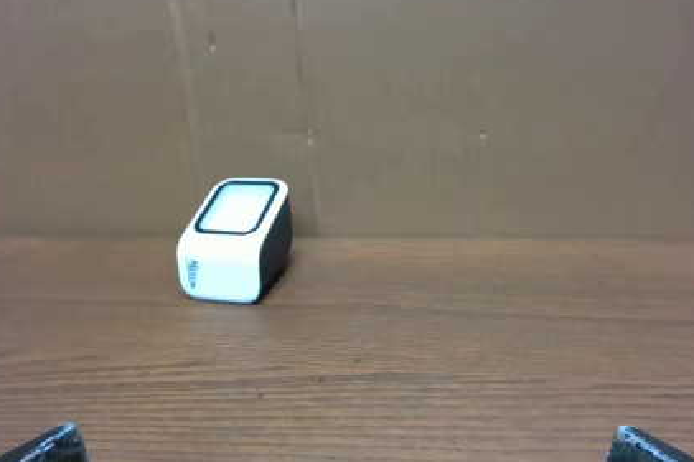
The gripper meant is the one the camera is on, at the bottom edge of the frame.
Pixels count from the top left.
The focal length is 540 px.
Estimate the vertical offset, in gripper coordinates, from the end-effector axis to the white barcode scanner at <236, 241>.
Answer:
down: 4.9 in
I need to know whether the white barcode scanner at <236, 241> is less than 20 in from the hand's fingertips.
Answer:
yes
